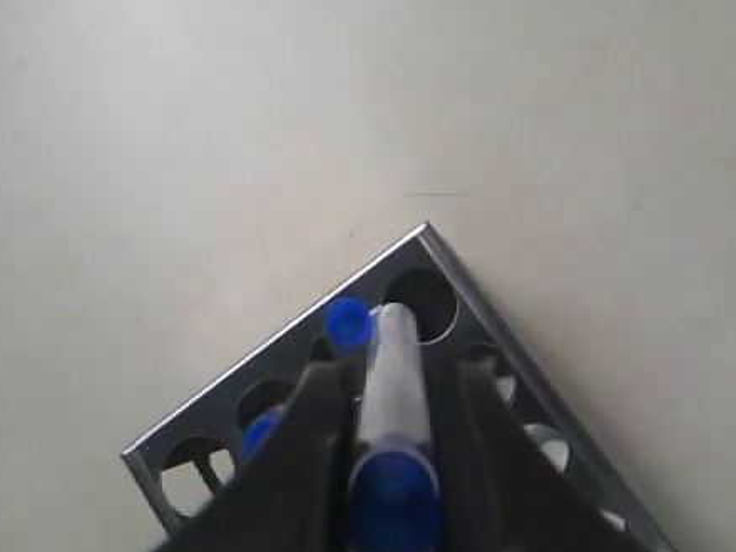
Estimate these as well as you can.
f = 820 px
1. Need the closer of the spot at pixel (178, 439) and the spot at pixel (327, 25) to the camera.
The spot at pixel (178, 439)
2. From the spot at pixel (327, 25), how far is the spot at pixel (62, 462)? In centimeters, please.
20.2 cm
3. Depth estimate for the spot at pixel (676, 280), please. In centimeters, please.
30.0 cm
4. Estimate the camera's range to the spot at pixel (506, 296). In centimeters, please.
31.1 cm
5. Estimate how far from the lens the spot at pixel (726, 156) is. In centimeters, please.
30.2 cm
